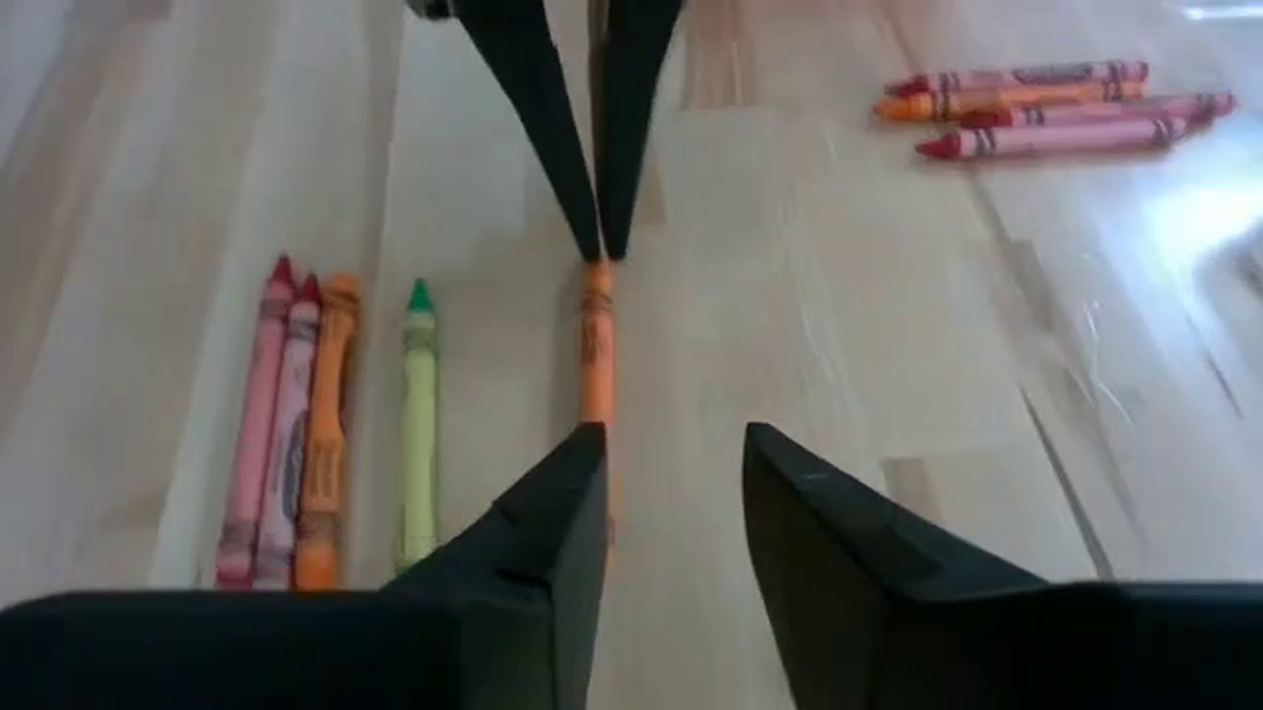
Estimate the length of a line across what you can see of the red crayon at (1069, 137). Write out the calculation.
Actual span ≈ 9.5 cm
Opposite edges: (916, 147), (1188, 130)
Span in the image = √((1188 - 916)² + (147 - 130)²) = 273 px
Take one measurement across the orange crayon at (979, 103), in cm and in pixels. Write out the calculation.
Actual span ≈ 9.6 cm
Opposite edges: (875, 110), (1142, 93)
Span in the image = √((1142 - 875)² + (110 - 93)²) = 268 px
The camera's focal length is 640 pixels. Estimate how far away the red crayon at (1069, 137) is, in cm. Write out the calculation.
Distance = focal length · actual span / span in the image = 640 · 9.5 / 273 = 22.3 cm
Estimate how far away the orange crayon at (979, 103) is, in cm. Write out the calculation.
Distance = focal length · actual span / span in the image = 640 · 9.6 / 268 = 22.9 cm
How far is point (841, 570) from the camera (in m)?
0.070
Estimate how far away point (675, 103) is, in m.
0.220
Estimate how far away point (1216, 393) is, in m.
0.170
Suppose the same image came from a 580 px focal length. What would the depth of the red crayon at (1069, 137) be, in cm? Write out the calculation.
Distance = focal length · actual span / span in the image = 580 · 9.5 / 273 = 20.2 cm
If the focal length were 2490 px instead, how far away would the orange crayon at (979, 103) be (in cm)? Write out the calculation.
Distance = focal length · actual span / span in the image = 2490 · 9.6 / 268 = 89.2 cm
